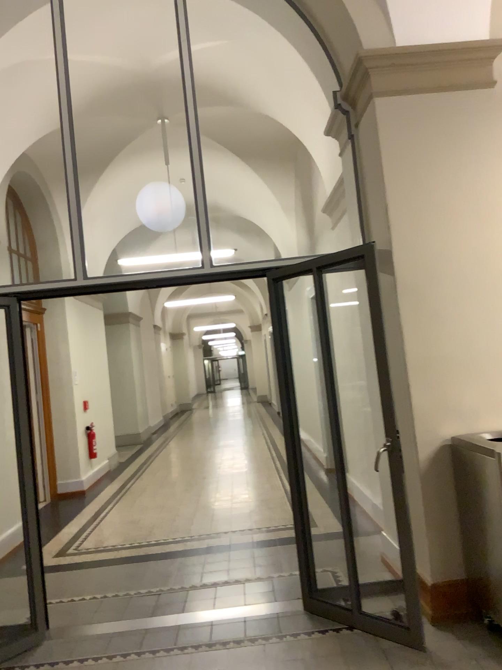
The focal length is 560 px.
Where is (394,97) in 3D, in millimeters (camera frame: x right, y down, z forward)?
(852, -1356, 3283)

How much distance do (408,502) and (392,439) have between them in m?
0.55

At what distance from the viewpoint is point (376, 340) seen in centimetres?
292

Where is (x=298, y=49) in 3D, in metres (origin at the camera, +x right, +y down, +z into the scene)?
(0.36, -2.07, 4.15)

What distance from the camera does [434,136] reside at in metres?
3.29

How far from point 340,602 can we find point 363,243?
204 centimetres

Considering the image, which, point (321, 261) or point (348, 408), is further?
point (348, 408)

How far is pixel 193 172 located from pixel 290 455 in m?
1.95

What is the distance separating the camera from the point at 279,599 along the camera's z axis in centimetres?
357

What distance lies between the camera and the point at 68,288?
3660 mm

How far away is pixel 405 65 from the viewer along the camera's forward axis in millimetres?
3271

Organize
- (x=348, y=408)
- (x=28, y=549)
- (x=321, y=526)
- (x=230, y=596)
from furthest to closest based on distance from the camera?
(x=321, y=526) → (x=348, y=408) → (x=230, y=596) → (x=28, y=549)

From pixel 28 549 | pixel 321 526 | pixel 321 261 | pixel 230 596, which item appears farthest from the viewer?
pixel 321 526

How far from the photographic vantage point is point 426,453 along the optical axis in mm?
3160

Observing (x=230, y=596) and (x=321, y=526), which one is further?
(x=321, y=526)

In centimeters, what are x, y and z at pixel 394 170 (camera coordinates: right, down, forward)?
(85, -92, 327)

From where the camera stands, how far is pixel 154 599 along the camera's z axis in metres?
3.76

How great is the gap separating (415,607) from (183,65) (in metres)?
3.60

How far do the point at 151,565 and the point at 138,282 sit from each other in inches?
89.5

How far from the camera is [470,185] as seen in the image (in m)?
3.27

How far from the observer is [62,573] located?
4367 mm

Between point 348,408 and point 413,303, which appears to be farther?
point 348,408

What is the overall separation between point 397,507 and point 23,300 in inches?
102
